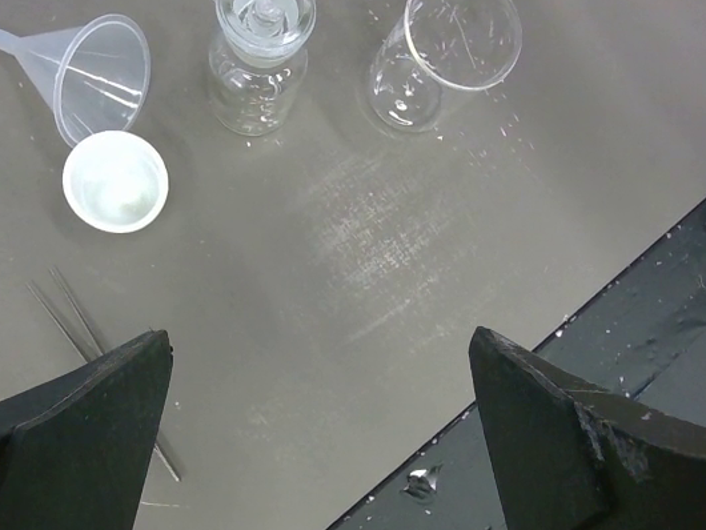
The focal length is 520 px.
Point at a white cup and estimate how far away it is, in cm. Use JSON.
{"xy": [116, 181], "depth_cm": 24.0}
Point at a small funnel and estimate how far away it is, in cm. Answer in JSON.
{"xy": [81, 69], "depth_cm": 24.0}
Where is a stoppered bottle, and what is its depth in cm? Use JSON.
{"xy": [261, 49], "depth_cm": 19.8}
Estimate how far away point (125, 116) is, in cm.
26.6
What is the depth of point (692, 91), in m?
0.342
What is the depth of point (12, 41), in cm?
24.8
